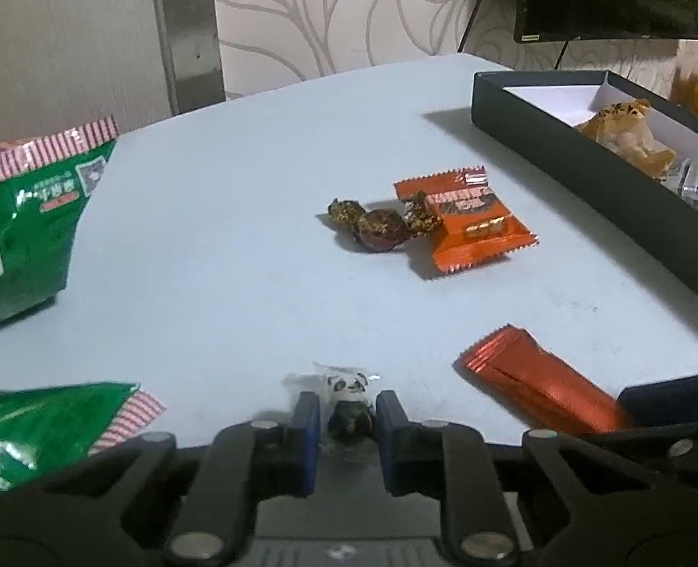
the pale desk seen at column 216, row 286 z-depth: 228 mm
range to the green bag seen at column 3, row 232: 157 mm
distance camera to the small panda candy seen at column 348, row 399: 150 mm
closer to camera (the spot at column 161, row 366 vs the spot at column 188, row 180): the spot at column 161, row 366
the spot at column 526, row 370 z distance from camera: 172 mm
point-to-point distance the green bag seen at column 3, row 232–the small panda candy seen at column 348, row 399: 145 mm
